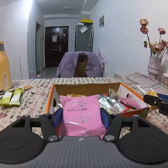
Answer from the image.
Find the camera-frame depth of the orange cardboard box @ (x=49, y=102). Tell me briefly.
Around 26.8 centimetres.
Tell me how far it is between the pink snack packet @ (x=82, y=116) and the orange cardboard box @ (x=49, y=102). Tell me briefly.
16.8 centimetres or so.
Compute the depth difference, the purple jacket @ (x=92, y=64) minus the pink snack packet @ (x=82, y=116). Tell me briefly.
Around 113.9 centimetres deeper.
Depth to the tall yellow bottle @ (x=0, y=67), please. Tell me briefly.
Close to 39.4 centimetres.
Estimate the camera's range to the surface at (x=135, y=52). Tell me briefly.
That's 111.0 centimetres.
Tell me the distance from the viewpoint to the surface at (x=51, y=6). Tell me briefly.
Maybe 265.8 centimetres.
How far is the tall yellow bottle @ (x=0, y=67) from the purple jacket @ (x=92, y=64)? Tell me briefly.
Around 106.9 centimetres, point to point.
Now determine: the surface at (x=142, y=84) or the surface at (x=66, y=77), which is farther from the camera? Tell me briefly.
The surface at (x=66, y=77) sits farther back.
